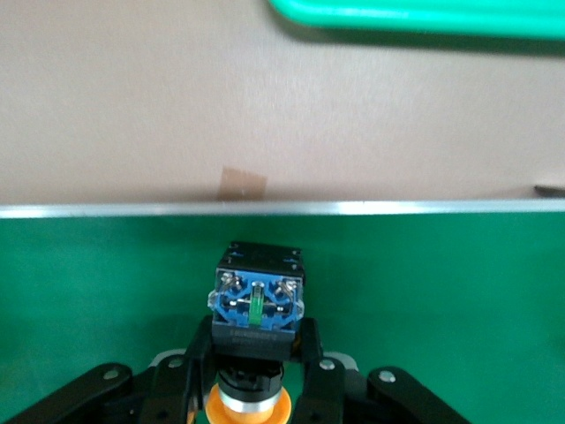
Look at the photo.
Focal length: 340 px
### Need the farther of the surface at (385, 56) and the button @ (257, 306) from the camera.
the surface at (385, 56)

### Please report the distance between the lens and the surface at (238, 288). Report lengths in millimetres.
133 millimetres

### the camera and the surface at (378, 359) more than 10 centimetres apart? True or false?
true

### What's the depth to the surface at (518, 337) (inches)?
6.6 inches

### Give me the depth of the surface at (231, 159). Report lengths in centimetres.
21.8 centimetres

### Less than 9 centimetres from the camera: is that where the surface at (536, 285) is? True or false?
false

